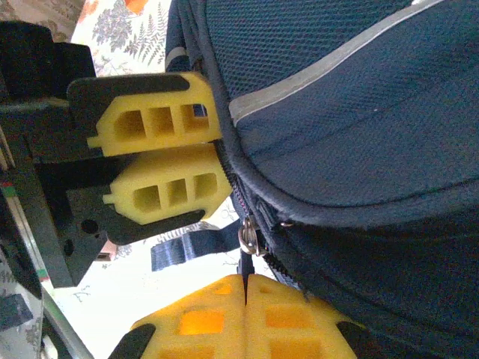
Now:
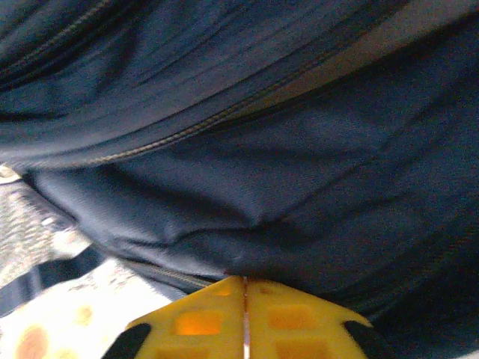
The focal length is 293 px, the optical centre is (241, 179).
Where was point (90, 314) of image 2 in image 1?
hidden
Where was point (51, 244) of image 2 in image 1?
hidden
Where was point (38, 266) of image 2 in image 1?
[189, 234]
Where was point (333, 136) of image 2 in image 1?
out of view
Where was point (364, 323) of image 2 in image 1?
on the gripper
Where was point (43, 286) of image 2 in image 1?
[194, 254]
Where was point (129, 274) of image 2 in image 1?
hidden
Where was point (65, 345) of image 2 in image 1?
hidden
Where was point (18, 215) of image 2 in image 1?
hidden
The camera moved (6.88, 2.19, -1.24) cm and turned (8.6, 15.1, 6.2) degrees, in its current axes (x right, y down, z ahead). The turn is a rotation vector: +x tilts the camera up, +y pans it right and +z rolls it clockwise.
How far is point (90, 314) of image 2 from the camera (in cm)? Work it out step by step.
In image 1: hidden, so can't triangulate
Depth by eye ≈ 21.9 cm
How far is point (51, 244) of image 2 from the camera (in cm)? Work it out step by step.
In image 1: hidden, so can't triangulate
Depth by eye ≈ 25.5 cm
